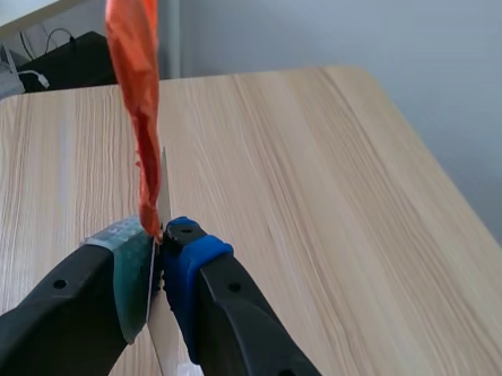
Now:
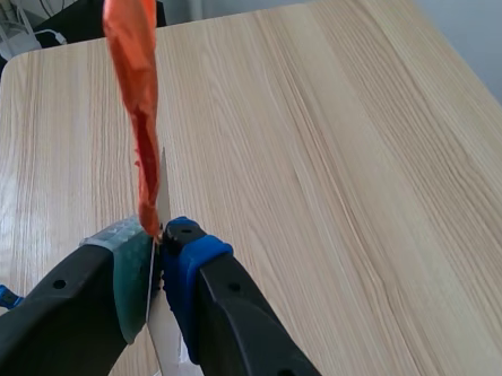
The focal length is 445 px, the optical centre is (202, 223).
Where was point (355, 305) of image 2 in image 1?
[320, 351]
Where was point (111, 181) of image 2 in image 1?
[94, 223]
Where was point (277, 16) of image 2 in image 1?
[254, 81]
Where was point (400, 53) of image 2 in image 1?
[362, 123]
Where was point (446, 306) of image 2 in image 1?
[400, 354]
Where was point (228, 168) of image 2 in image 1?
[206, 218]
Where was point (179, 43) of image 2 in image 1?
[163, 98]
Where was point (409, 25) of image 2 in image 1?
[370, 98]
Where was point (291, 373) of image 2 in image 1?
on the gripper
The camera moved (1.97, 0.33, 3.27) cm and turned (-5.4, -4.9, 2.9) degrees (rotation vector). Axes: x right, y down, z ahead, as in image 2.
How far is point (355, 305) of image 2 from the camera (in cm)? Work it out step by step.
In image 1: (320, 351)
Lens distortion: small
With the camera's turn undone = (320, 351) rotated by (5.4, 4.9, -2.9) degrees = (364, 302)
Disparity in x = 364 - 355 = 9 px, too small to triangulate
Depth ≈ 39.8 cm
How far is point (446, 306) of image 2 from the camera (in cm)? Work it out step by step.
In image 1: (400, 354)
Lens distortion: small
With the camera's turn undone = (400, 354) rotated by (5.4, 4.9, -2.9) degrees = (448, 303)
Disparity in y = 303 - 306 = -3 px, too small to triangulate
Depth ≈ 39.0 cm
